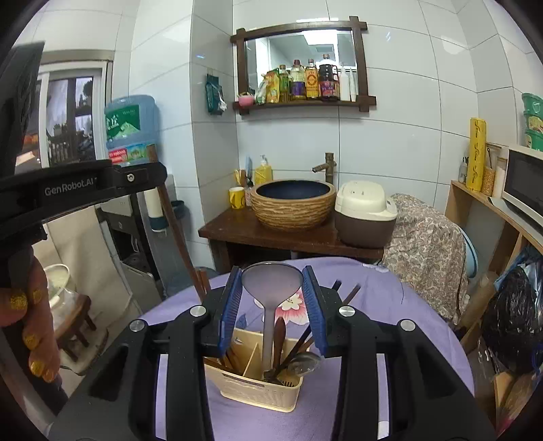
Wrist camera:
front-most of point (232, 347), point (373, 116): point (232, 347)
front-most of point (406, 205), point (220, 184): point (406, 205)
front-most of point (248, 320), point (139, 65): point (248, 320)
